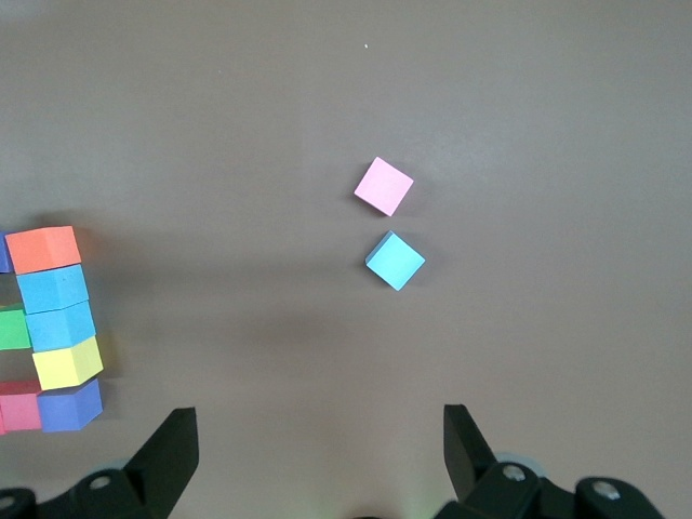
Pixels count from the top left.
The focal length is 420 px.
Cutting a strip off one side of this photo to lose the pink block seen at <383, 188> but keep the orange block seen at <49, 248>, which side should I cut, left or right?
right

From the camera's view, the orange block seen at <49, 248> is not on which side of the pink block seen at <383, 188>: left or right?
right

Suppose a robot must pull the yellow block seen at <70, 367>, not push it, so it lines up with the image centre. Which side of the yellow block seen at <70, 367> should the gripper hold, right or left?
right

Which side of the frame, right or left, holds the yellow block seen at <70, 367>?
left

If something struck the light blue block seen at <56, 329> on its left as seen in the photo, would the light blue block seen at <56, 329> move toward the middle or the edge of the frame?
the middle

